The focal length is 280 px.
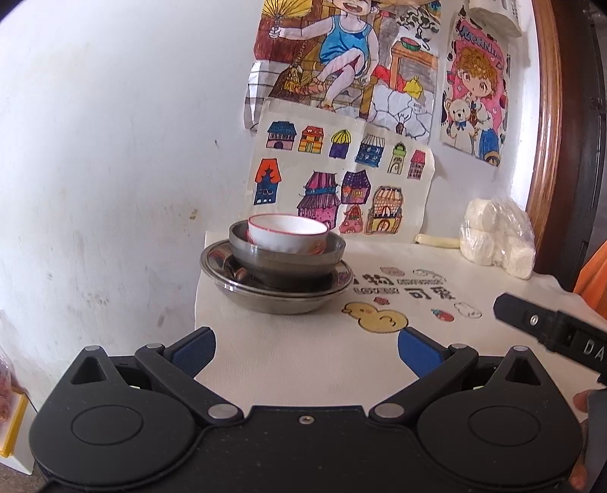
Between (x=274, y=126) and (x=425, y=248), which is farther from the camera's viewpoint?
(x=425, y=248)

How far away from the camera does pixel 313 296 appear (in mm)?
244

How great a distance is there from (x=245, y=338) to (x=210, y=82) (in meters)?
0.39

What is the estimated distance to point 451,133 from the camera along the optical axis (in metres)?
0.53

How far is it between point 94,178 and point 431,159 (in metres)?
0.65

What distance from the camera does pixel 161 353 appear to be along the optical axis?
91 mm

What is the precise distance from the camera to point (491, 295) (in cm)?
39.5

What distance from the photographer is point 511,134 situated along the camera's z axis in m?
0.58

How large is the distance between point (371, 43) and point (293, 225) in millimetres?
396

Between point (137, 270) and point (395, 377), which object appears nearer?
point (395, 377)

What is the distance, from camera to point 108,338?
18.73 inches

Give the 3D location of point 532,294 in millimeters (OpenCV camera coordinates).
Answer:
(447, 64, 428)

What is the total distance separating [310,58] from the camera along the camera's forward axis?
1.293ft

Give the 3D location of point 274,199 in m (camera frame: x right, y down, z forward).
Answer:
(-0.055, -0.107, 0.479)

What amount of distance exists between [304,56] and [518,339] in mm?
532

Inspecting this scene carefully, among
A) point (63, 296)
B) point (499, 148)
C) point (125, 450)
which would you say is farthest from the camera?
point (499, 148)

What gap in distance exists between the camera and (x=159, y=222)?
17.00 inches
